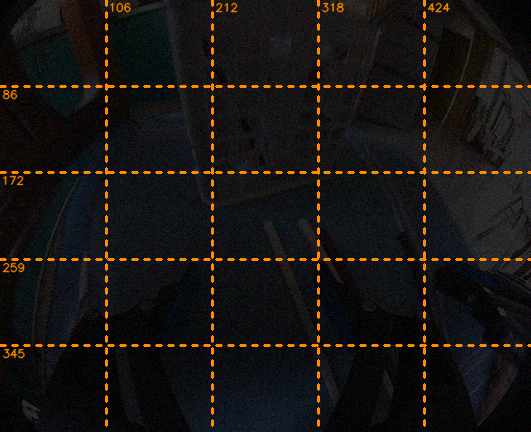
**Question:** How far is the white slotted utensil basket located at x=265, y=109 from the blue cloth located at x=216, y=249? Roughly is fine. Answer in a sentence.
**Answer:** The vector from the white slotted utensil basket located at x=265, y=109 to the blue cloth located at x=216, y=249 has a length of 10 cm.

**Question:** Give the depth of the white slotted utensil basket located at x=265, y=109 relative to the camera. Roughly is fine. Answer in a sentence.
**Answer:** The white slotted utensil basket located at x=265, y=109 has a depth from the camera of 11 cm.

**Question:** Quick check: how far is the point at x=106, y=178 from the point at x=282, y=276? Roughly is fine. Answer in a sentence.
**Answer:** As the crow flies, the point at x=106, y=178 to the point at x=282, y=276 is 18 cm.

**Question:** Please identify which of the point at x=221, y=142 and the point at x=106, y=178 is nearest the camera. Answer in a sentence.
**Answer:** Checking the point at x=221, y=142 against the point at x=106, y=178, the one with less depth is the point at x=221, y=142.

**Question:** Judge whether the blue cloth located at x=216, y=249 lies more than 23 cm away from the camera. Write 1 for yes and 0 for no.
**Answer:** 0

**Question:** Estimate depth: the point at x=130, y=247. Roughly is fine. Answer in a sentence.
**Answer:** The point at x=130, y=247 is at a depth of 13 cm.

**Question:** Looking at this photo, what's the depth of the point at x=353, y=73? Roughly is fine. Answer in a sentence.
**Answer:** The distance from the camera to the point at x=353, y=73 is 11 cm.

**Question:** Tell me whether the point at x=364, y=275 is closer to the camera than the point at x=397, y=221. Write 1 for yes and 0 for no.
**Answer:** 1

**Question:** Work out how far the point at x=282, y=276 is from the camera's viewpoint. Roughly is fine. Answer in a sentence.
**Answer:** The point at x=282, y=276 is at a depth of 13 cm.

